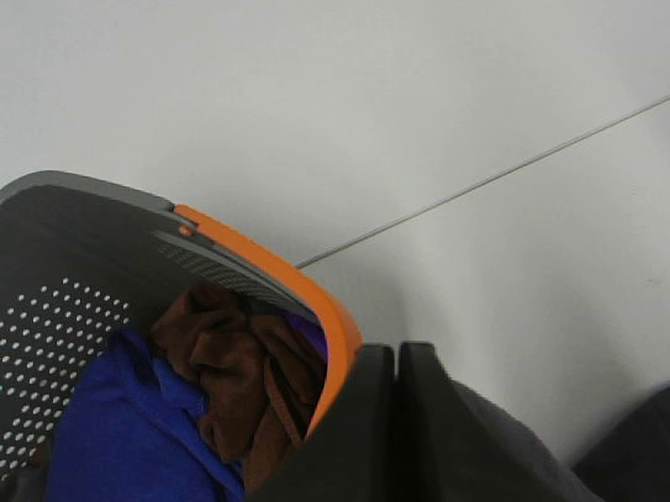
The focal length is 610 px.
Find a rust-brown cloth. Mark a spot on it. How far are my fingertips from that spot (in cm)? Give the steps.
Where the fingertips would meet: pixel (392, 388), depth ≈ 12.1 cm
Rust-brown cloth: pixel (259, 371), depth ≈ 39.9 cm
Forward = object depth - fingertip depth = 39.9 - 12.1 = 27.8 cm
Right of the fingertips ≈ -8.7 cm
Down from the fingertips ≈ 6.2 cm
Straight-line distance = √(forward² + right² + down²) = √(27.8² + (-8.7)² + 6.2²) = 29.8 cm
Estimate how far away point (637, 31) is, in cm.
50.9
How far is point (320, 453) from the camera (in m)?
0.080
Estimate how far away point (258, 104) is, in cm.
59.7
